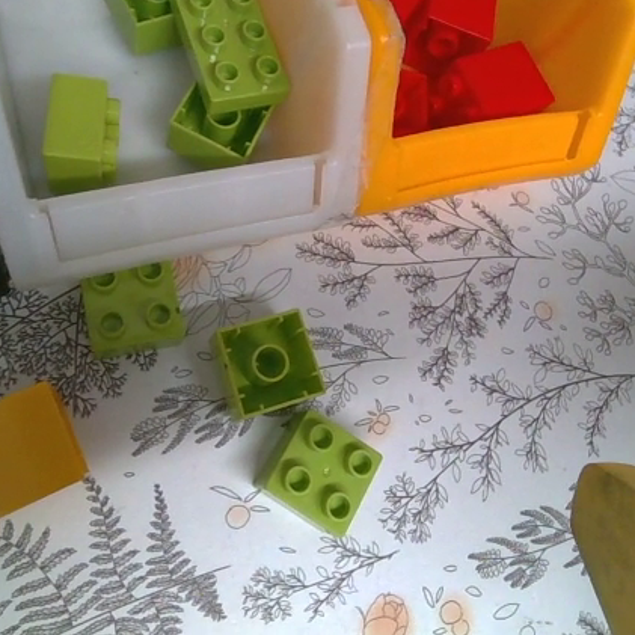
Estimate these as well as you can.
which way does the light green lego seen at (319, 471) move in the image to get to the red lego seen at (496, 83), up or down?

up

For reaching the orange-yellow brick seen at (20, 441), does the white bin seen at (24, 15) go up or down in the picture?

down

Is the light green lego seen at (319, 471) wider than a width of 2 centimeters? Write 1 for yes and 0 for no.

1

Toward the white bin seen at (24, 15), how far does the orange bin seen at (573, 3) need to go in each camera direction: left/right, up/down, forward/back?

22.6 centimeters left, 0.4 centimeters down and 0.3 centimeters forward

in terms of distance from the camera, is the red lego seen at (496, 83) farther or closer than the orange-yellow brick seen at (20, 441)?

farther

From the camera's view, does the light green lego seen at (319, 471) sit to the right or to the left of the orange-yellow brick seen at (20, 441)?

right

